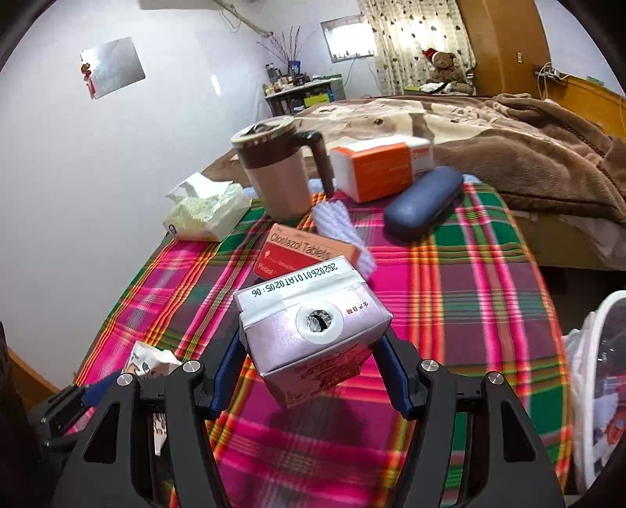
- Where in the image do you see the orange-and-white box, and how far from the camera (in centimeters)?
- (380, 168), 27.8 centimetres
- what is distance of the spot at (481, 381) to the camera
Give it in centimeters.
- 6.5 centimetres
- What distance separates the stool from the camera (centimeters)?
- stool not visible
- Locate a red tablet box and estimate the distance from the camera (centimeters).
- (297, 252), 22.0 centimetres
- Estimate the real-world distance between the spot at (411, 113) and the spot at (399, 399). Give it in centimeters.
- 96.2 centimetres
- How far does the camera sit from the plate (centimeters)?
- no plate in this image
